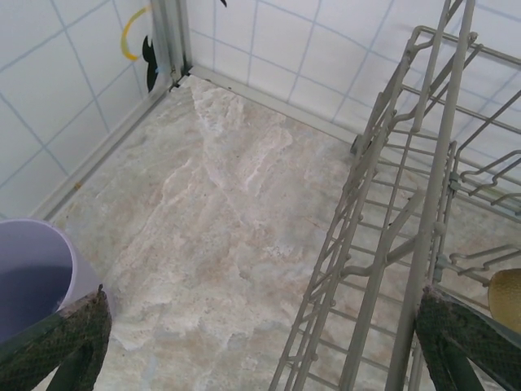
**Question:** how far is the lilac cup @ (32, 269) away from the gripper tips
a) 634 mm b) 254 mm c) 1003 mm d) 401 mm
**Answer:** b) 254 mm

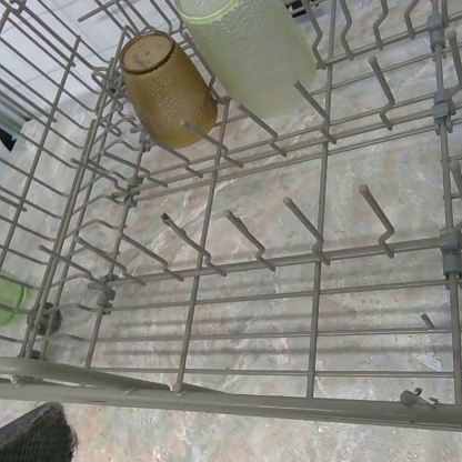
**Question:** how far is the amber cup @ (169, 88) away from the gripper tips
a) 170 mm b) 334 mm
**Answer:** b) 334 mm

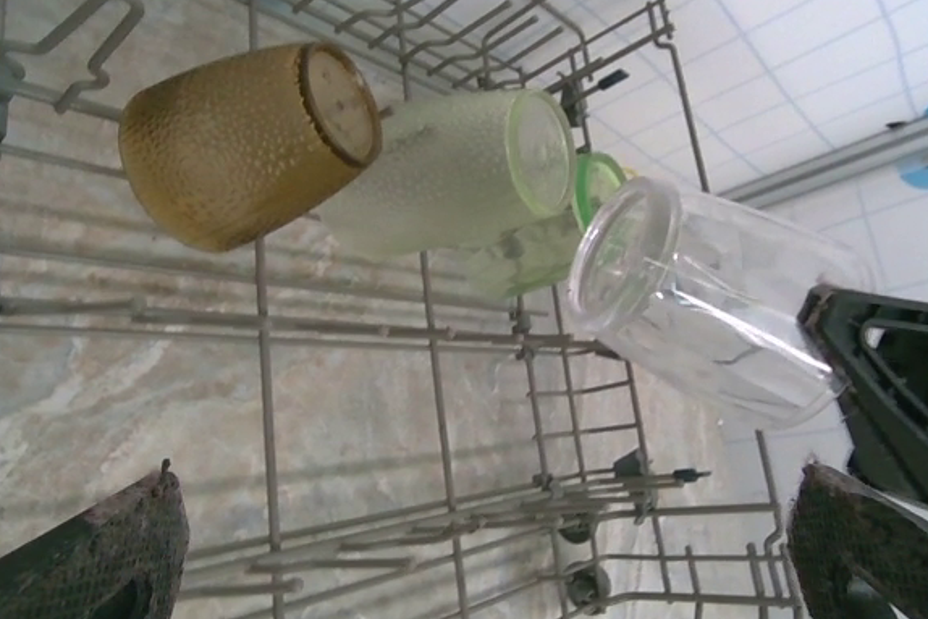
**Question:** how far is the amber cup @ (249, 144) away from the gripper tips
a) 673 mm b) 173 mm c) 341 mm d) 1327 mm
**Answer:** b) 173 mm

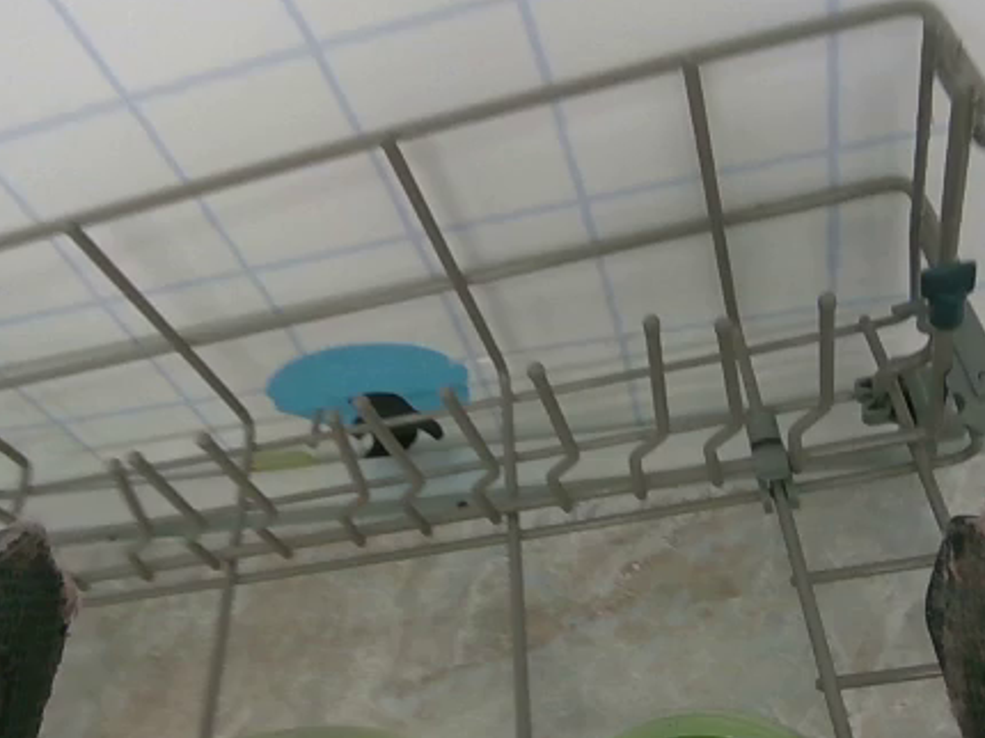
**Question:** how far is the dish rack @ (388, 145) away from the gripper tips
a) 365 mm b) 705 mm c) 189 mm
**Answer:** c) 189 mm

